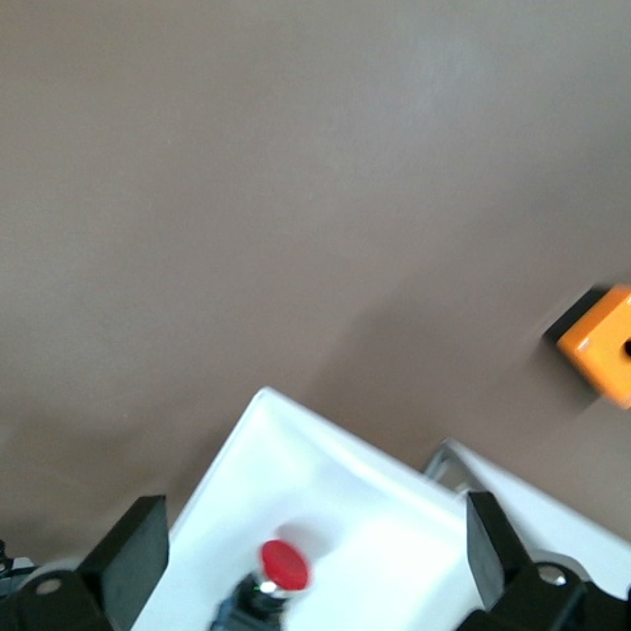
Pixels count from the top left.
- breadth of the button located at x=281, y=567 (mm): 37
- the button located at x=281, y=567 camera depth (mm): 321
